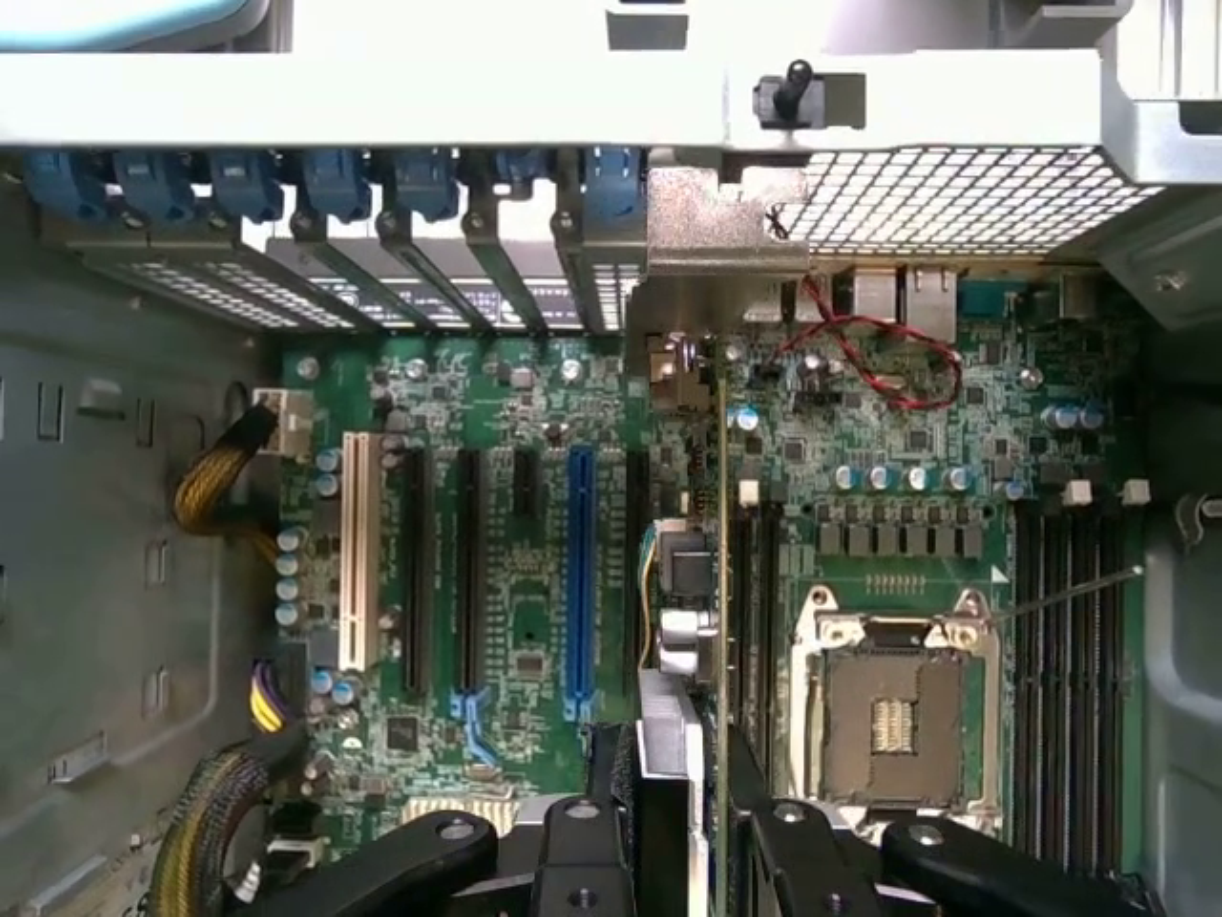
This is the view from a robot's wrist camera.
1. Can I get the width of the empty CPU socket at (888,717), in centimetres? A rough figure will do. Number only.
8
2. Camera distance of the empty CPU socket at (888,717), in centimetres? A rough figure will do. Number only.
28
